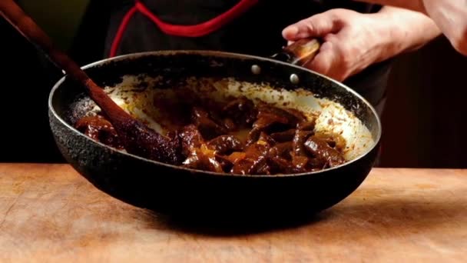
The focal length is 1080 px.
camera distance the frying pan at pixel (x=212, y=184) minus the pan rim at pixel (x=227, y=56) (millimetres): -202
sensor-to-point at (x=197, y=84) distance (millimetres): 992
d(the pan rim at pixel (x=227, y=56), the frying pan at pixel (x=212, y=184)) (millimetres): 229
